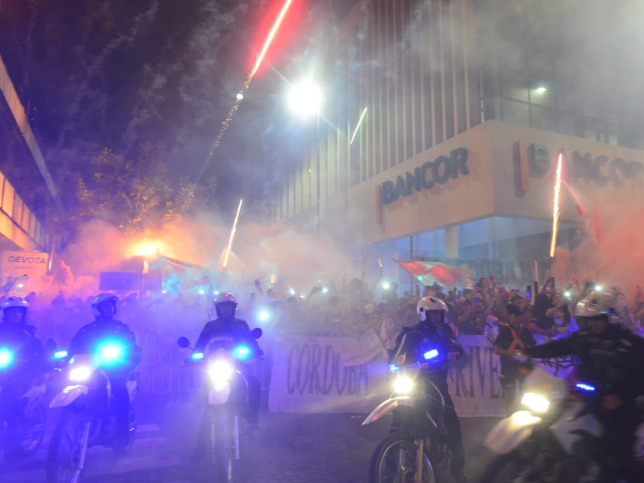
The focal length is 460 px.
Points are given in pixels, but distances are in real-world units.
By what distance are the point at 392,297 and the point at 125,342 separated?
7341 millimetres

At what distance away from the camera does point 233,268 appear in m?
22.1

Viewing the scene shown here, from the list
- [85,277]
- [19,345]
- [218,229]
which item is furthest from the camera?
[218,229]

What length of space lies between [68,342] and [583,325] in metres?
7.98

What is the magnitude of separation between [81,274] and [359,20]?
21.1 meters

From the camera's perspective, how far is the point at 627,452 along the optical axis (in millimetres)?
3105

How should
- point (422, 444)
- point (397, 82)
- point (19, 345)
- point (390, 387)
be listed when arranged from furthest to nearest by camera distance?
point (397, 82)
point (390, 387)
point (19, 345)
point (422, 444)

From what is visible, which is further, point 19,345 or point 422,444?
point 19,345

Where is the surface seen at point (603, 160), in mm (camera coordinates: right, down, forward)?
(12145, -3475, 19804)

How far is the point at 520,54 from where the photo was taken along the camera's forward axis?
61.7ft

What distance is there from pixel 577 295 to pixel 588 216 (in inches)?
434

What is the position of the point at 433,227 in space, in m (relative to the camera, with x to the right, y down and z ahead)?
(5.00, -0.63, 20.70)

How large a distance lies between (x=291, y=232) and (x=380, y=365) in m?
28.9

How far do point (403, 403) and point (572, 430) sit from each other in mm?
1259

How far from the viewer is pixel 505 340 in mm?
6708

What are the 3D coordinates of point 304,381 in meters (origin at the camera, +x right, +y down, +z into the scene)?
(-0.30, 2.37, 7.88)

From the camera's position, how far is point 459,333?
28.1ft

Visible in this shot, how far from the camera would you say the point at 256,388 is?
5.24m

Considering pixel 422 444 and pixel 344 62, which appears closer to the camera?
pixel 422 444

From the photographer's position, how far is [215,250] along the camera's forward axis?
30.3m

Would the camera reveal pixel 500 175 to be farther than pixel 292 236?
No

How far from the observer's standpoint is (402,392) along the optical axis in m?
4.21

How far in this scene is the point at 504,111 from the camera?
61.3 ft
